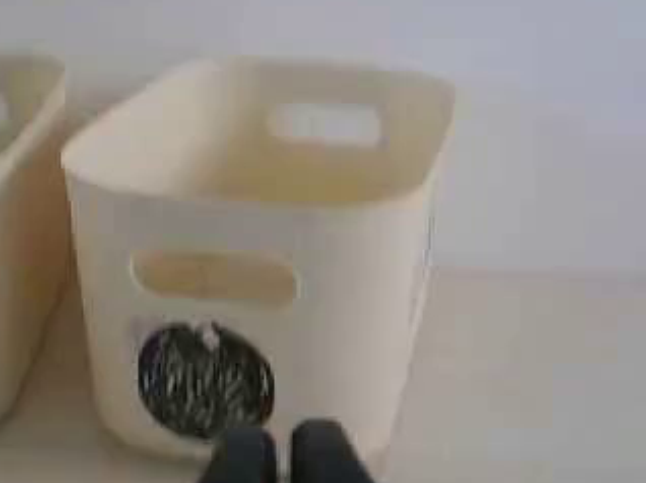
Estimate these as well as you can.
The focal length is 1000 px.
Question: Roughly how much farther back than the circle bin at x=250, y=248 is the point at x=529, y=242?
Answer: 26.0 cm

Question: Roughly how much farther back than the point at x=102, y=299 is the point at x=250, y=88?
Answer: 19.7 cm

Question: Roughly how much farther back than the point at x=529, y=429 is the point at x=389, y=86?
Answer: 10.6 cm

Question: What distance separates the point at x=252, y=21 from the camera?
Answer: 64.0 cm

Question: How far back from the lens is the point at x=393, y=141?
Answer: 65.5 cm

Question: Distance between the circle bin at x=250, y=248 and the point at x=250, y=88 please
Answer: 23.6 cm

